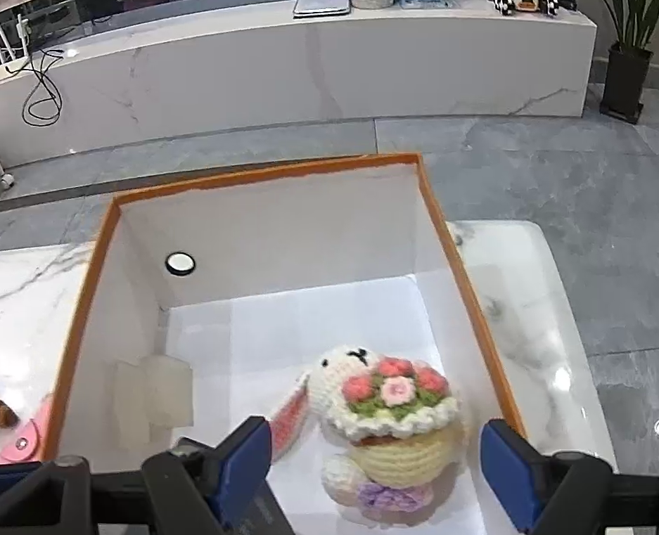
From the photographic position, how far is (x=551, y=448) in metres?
0.301

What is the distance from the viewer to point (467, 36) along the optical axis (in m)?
1.262

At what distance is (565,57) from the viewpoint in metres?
1.271

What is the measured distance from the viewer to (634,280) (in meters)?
0.925

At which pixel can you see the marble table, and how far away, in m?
[557,365], 0.345 m

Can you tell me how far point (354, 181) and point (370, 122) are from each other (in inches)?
45.03

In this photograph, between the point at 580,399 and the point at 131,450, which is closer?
the point at 131,450

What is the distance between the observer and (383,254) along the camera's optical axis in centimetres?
39.8

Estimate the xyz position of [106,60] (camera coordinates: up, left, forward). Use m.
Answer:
(0.584, 0.633, 1.310)

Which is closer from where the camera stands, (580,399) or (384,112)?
(580,399)

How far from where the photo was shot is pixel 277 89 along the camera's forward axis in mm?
1391

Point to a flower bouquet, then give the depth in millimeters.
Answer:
(388,415), 241 millimeters

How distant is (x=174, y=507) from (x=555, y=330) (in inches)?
13.74

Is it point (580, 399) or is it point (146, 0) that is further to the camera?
point (146, 0)

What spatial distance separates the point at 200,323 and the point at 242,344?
43 mm

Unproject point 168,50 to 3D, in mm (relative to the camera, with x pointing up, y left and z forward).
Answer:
(590, 445, 1306)

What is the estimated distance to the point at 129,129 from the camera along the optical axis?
1.464 metres

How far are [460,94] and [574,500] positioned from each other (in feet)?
4.735

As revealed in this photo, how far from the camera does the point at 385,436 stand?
243 millimetres

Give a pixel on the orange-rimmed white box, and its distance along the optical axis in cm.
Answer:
(462,281), 26.4 cm
